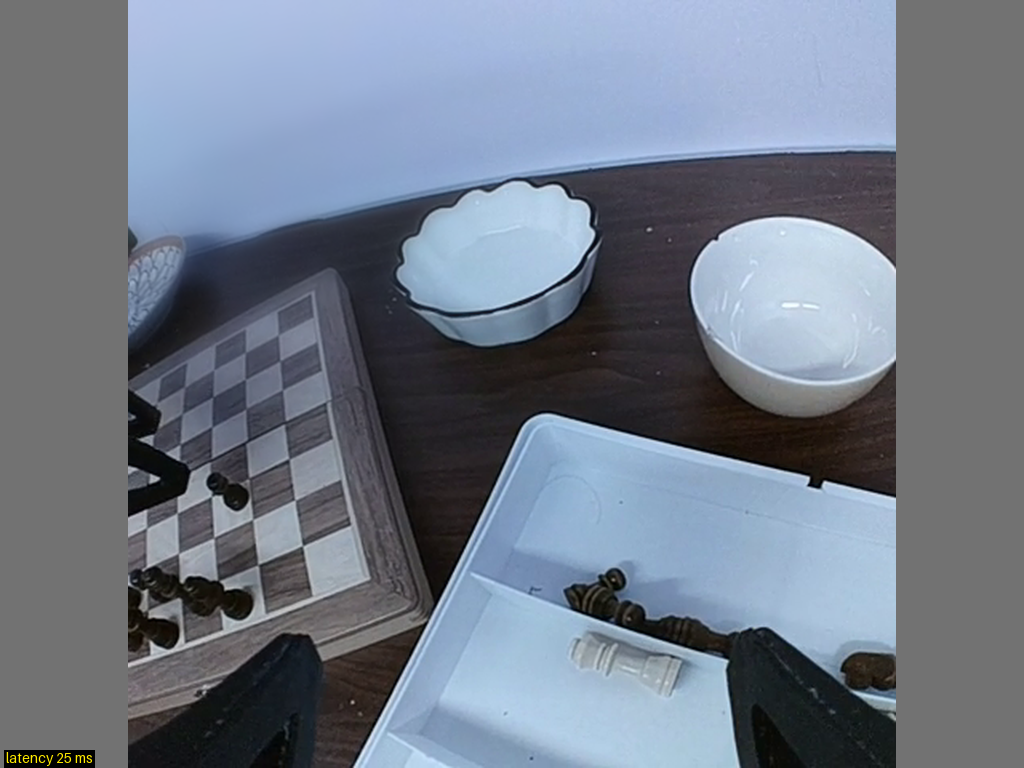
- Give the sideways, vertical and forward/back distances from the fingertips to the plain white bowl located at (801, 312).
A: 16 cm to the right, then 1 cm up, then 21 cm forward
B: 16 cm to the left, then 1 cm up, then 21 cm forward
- A
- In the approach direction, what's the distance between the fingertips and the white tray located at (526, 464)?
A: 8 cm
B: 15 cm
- B
